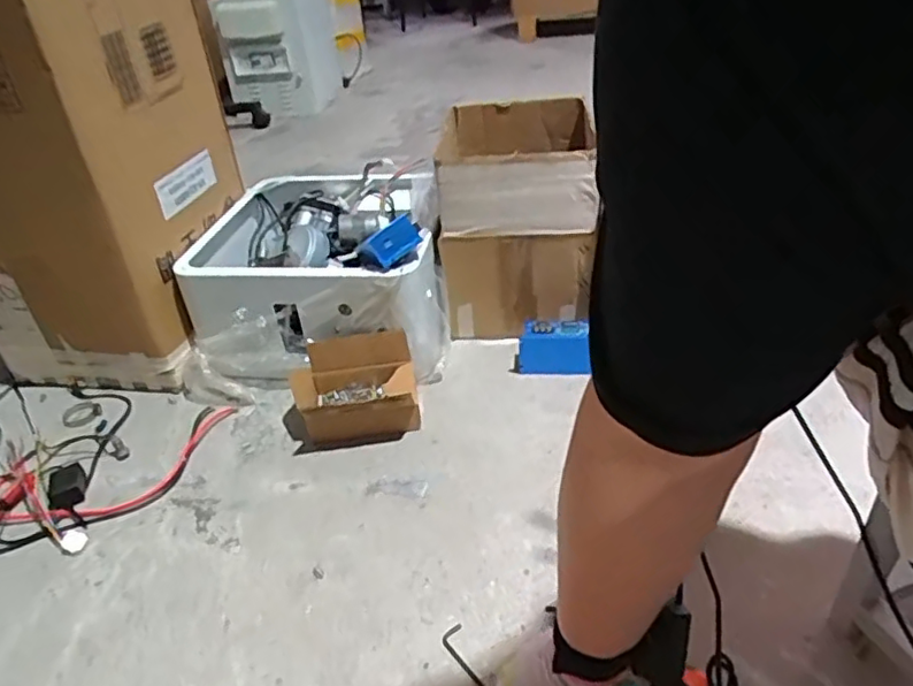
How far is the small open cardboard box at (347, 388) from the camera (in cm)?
100.9
